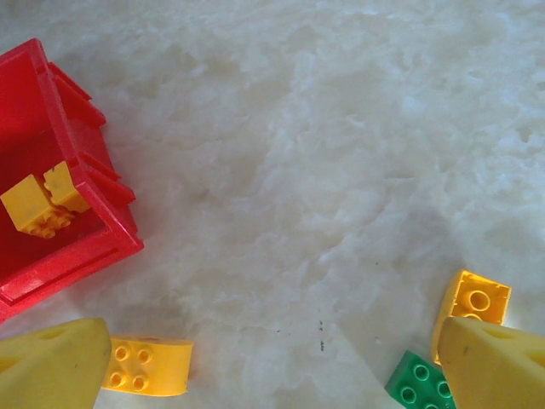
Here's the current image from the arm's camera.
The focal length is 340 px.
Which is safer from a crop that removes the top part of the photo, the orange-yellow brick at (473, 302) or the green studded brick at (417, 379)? the green studded brick
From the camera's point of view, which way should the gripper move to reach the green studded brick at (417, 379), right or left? right
